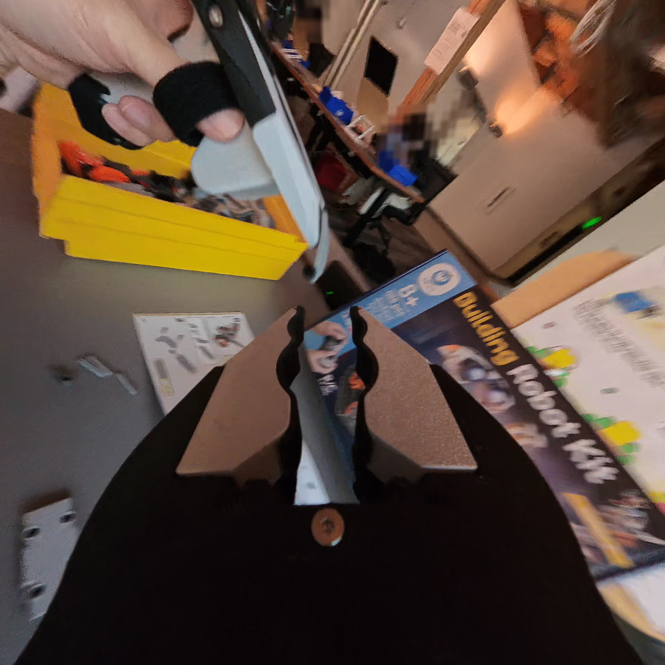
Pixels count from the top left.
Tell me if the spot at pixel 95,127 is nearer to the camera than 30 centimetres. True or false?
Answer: true
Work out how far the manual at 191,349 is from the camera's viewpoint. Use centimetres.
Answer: I'd say 31.0 centimetres.
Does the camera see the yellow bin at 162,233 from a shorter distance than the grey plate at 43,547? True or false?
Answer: false
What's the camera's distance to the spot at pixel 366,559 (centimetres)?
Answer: Somewhere near 4.6 centimetres.
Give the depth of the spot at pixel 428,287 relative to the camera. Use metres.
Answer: 0.340 metres from the camera.
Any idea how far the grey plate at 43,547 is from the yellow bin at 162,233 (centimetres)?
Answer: It comes to 28.2 centimetres.
